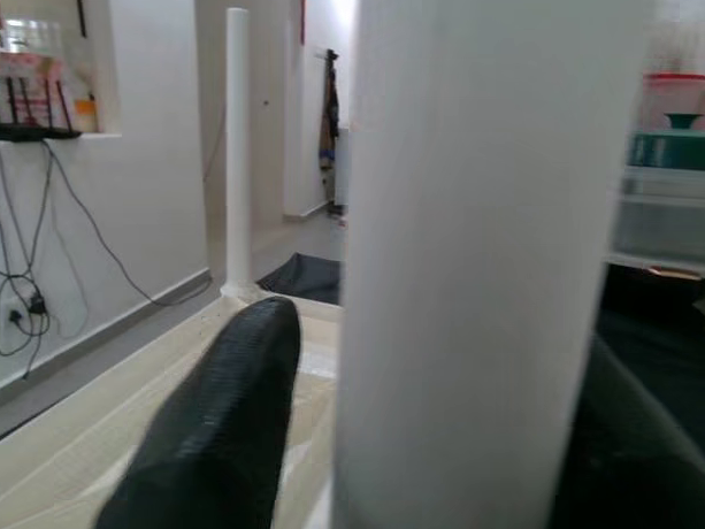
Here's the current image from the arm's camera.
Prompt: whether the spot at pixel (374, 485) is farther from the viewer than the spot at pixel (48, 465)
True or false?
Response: false

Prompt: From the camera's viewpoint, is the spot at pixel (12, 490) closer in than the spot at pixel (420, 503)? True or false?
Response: false

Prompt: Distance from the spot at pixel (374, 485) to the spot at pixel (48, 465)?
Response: 0.400 metres

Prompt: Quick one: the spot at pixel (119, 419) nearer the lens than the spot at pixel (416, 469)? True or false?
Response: false

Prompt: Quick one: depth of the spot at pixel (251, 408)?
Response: 0.064 metres

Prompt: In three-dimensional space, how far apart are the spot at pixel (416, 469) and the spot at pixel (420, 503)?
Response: 0.005 metres

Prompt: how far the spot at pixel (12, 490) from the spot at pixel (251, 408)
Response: 0.388 metres

